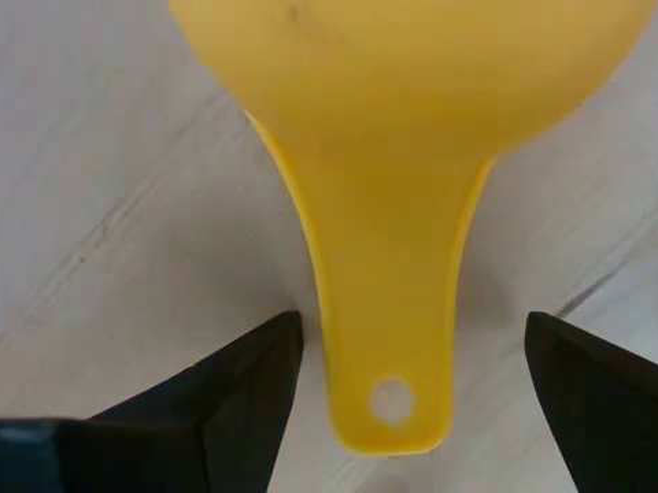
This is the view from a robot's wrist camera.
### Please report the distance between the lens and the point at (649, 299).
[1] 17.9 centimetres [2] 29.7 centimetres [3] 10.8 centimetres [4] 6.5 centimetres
3

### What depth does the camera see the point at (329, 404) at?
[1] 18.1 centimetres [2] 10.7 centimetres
2

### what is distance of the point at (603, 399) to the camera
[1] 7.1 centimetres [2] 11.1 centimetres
1

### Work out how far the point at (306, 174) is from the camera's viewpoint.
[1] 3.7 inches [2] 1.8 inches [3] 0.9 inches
1

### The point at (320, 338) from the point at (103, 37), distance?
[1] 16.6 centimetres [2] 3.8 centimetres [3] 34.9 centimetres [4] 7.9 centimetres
4

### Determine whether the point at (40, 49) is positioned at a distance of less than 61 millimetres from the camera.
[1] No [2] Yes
1

